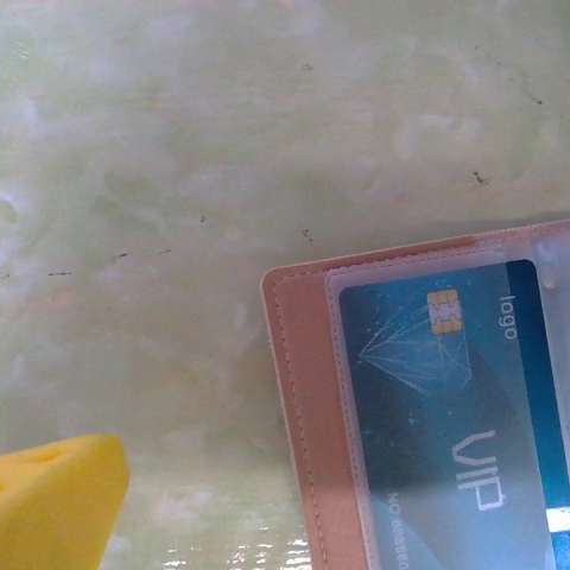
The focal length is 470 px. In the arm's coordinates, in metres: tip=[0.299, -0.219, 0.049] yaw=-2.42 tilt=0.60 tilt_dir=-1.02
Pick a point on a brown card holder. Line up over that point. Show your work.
Brown card holder: at (295, 392)
Spot straight below the gripper: (343, 401)
Error right in the picture ≈ -0.013 m
Error up in the picture ≈ 0.002 m
Picture right, in the arm's axes = (cos(yaw), sin(yaw)) = (cos(-2.42), sin(-2.42)) = (-0.751, -0.661)
Picture up, in the arm's axes = (-sin(yaw), cos(yaw)) = (0.661, -0.751)
Move = error right · picture right + error up · picture up = -0.013 · (-0.751, -0.661) + 0.002 · (0.661, -0.751) = (0.011, 0.007) m
Goal = tip + move = (0.299, -0.219) + (0.011, 0.007) = (0.310, -0.212) m
Length of the move = √(0.011² + 0.007²) = 0.013 m
Lined up before the move (within 0.02 m)? 0.013 < 0.02, so yes
